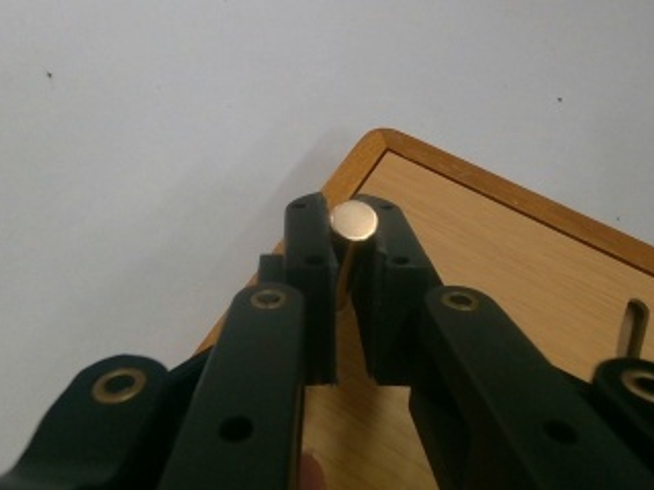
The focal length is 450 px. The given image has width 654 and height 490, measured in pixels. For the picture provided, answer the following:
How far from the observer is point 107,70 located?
0.461 feet

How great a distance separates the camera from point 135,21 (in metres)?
0.151

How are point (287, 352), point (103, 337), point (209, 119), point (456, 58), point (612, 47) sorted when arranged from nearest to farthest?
point (287, 352) < point (103, 337) < point (209, 119) < point (456, 58) < point (612, 47)

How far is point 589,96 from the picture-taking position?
21.6 cm

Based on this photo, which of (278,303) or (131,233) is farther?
(131,233)

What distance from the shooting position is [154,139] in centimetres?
13.7

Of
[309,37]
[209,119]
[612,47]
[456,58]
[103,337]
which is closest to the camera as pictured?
[103,337]

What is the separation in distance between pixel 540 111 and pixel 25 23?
20.2 centimetres

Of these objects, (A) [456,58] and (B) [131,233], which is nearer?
(B) [131,233]

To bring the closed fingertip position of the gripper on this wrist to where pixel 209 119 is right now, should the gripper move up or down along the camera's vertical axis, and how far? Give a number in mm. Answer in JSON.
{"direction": "up", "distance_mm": 37}

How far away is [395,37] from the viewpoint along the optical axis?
189 millimetres

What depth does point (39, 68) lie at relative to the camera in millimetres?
133

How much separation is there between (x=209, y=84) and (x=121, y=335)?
0.088 metres

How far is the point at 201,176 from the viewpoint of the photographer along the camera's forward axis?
0.450ft

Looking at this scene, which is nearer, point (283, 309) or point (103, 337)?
point (283, 309)

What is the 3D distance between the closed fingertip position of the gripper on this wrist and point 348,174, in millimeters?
18

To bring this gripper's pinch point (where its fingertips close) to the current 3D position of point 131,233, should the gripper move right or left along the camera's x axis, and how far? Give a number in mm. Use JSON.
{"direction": "left", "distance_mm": 56}

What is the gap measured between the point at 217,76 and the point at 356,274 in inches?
3.85

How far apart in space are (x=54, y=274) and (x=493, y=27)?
21.2 centimetres

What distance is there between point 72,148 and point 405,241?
4.07 inches

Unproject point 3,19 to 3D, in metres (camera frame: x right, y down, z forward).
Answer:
(-0.103, -0.072, 0.135)

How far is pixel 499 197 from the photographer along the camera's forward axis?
0.127m

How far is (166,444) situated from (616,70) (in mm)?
268

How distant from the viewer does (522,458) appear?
47 mm

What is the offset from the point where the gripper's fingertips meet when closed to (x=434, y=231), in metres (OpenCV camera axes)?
(0.027, 0.001, 0.007)

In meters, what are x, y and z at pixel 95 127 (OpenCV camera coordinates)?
(-0.071, -0.036, 0.132)

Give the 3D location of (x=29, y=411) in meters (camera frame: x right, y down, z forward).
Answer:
(-0.070, 0.039, 0.101)
